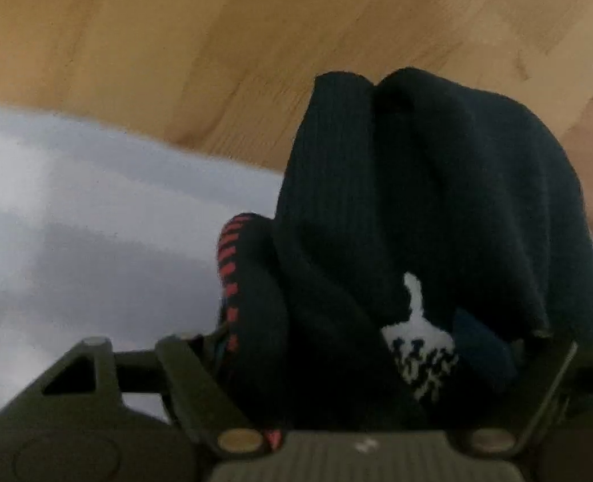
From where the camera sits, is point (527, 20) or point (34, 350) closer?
point (34, 350)

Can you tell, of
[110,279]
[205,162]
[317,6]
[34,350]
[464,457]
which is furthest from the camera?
[205,162]

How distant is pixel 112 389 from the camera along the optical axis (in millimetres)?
78

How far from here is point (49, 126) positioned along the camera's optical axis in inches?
9.94

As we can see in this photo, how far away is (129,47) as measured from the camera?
263 mm

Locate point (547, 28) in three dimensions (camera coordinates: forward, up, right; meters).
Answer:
(0.288, 0.181, 0.208)

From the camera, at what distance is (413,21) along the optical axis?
27.8 cm

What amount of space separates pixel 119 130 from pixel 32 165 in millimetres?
80

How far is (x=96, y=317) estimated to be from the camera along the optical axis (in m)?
0.195

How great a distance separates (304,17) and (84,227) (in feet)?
0.646

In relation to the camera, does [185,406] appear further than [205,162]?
No

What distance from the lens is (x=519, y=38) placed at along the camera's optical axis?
0.294 m

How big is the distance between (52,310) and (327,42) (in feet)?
0.808

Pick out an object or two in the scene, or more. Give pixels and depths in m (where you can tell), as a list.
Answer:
- dark navy ribbed sock (441, 187)
- pale blue-grey sheet (13, 222): 0.197 m

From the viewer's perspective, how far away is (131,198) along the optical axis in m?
0.257

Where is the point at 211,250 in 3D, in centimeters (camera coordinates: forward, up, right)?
(26.7, -0.6, -5.3)

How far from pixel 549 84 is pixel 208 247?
12.97 inches

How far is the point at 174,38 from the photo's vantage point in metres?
0.266
